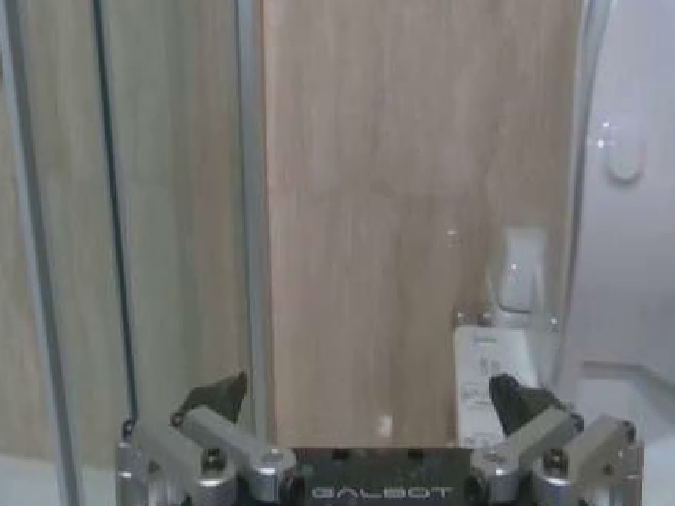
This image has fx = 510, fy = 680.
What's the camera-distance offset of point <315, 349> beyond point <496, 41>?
18.1 cm
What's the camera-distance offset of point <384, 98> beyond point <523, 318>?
16.3 cm
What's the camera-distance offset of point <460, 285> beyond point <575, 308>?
38.5 cm
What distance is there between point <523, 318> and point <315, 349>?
41.2 cm
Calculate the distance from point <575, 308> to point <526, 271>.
19.2 cm
